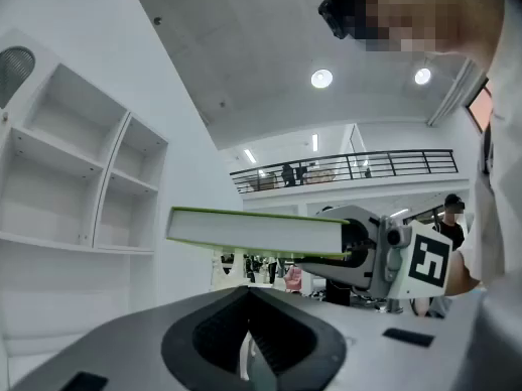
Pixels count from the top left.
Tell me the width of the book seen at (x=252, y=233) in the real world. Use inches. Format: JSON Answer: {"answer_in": 1.2}
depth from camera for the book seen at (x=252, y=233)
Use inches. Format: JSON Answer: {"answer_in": 4.5}
